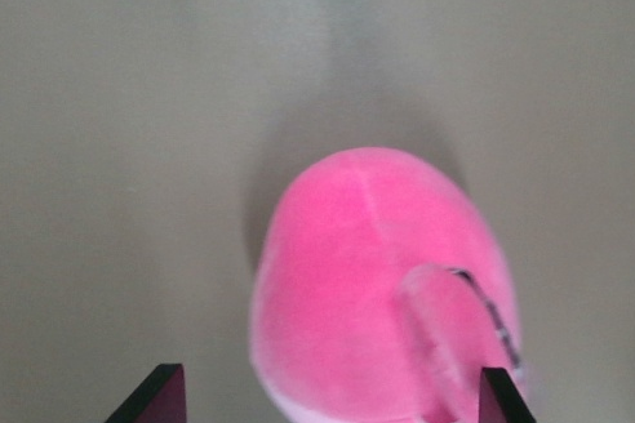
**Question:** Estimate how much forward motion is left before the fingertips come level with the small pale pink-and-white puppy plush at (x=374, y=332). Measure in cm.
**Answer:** Approximately 3.7 cm.

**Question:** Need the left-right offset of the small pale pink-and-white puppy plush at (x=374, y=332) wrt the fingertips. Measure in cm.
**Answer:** Maybe 1.4 cm to the right.

